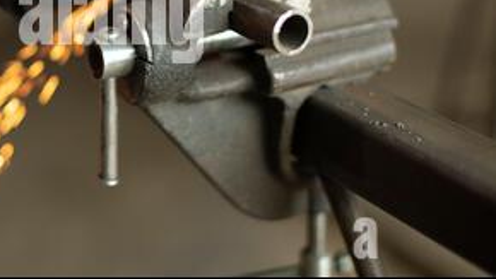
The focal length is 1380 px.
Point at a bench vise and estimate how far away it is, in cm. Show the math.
Pixel: (240, 72)
Opposite edges: (103, 124), (390, 14)
Apparent size = √((390 - 103)² + (124 - 14)²) = 307 px
True size ≈ 18.7 cm
Depth = focal length · true size / apparent size = 1380 · 18.7 / 307 = 84.1 cm
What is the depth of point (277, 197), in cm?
88.6
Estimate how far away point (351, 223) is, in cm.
84.0
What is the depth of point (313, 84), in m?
0.839
